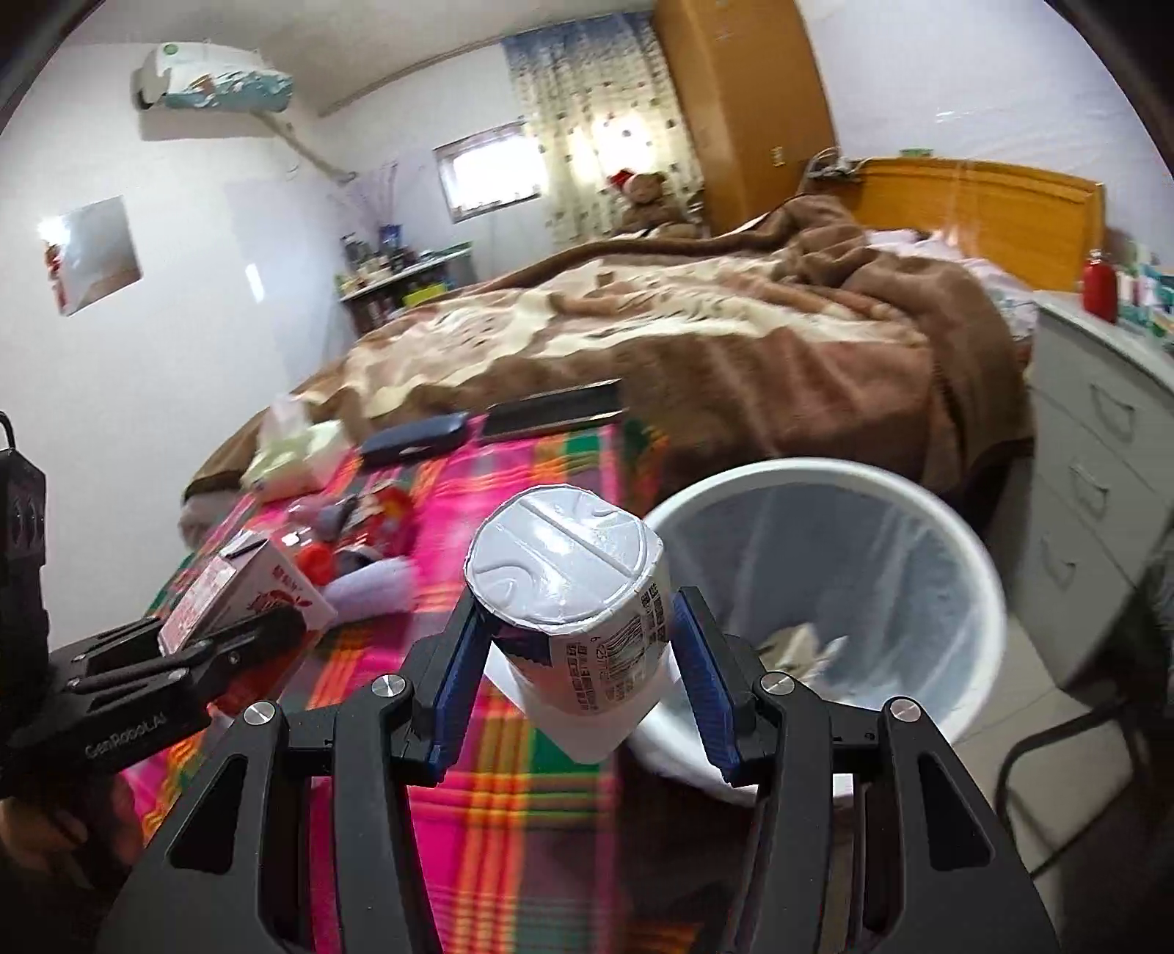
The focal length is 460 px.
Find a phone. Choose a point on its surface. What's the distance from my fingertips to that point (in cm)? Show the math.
Where the fingertips would meet: at (579, 614), depth ≈ 12.9 cm
Phone: at (588, 405), depth ≈ 45.6 cm
Ahead = object depth − fingertip depth = 45.6 − 12.9 = 32.7 cm
Right of the fingertips ≈ 1.2 cm
Down from the fingertips ≈ -12.1 cm
Distance = √(ahead² + right² + down²) = √(32.7² + 1.2² + (-12.1)²) = 34.9 cm
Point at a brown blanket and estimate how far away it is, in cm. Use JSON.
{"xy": [780, 339], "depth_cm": 60.6}
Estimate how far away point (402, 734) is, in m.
0.067
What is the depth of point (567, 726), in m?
0.118
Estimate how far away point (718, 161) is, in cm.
161.7
